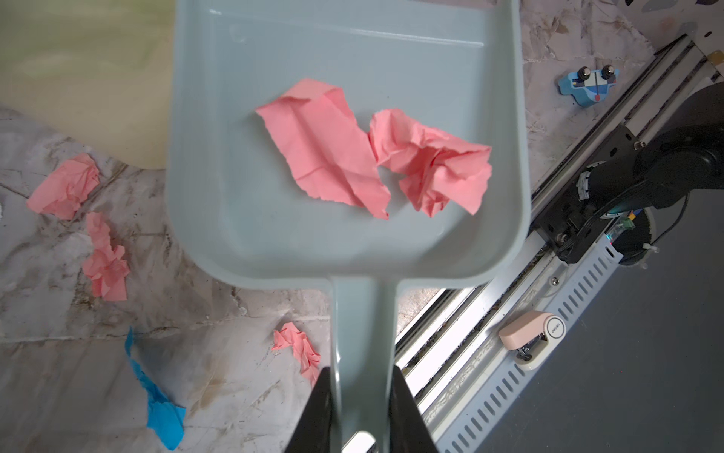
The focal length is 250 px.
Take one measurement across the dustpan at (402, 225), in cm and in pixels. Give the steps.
Actual size ≈ 11.2 cm
Opposite edges: (173, 225), (527, 225)
Apparent size = 527 - 173 = 354 px
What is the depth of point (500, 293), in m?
0.311
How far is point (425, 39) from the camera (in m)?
0.106
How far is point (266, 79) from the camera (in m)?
0.099
